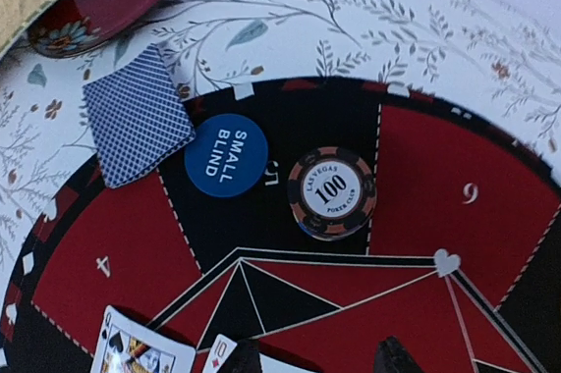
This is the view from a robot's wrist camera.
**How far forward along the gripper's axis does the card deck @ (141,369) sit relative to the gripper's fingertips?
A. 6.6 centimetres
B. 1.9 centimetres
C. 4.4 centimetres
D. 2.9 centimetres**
D. 2.9 centimetres

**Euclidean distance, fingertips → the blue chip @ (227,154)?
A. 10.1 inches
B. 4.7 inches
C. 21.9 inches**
B. 4.7 inches

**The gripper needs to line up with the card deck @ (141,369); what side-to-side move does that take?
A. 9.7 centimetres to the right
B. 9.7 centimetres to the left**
B. 9.7 centimetres to the left

